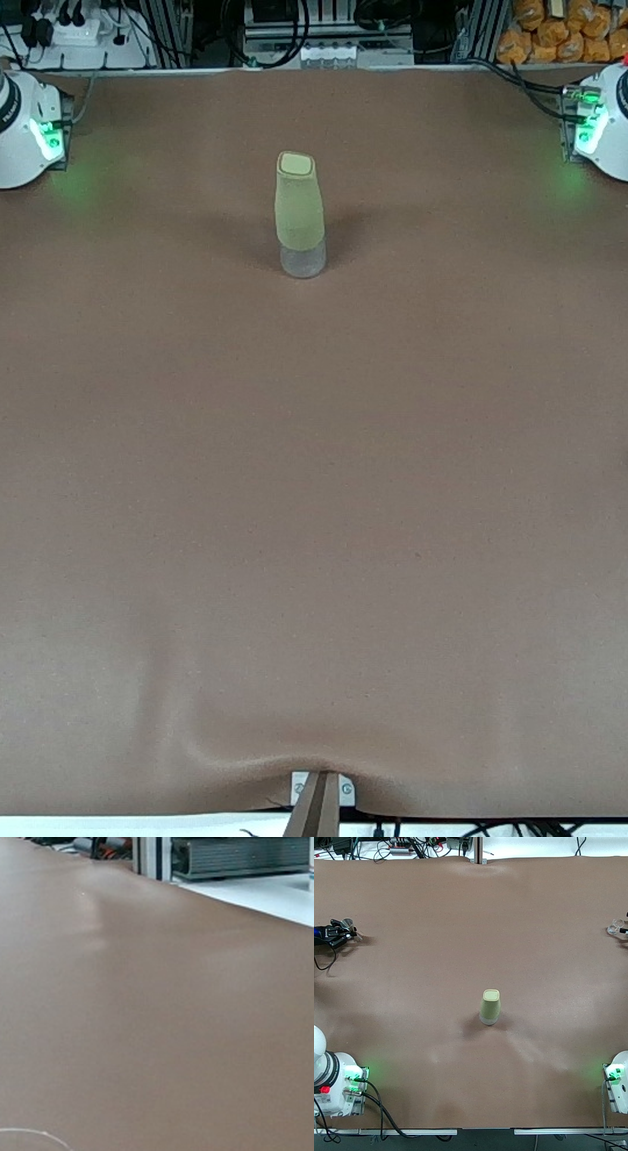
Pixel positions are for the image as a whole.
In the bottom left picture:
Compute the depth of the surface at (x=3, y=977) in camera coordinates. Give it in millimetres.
approx. 473 millimetres

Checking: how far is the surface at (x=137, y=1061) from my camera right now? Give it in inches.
approx. 13.2 inches

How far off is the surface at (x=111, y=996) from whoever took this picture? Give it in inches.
approx. 17.0 inches

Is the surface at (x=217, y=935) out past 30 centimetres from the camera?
yep

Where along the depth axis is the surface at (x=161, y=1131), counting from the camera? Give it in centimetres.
approx. 27.1 centimetres

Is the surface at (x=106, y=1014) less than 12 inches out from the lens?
nope

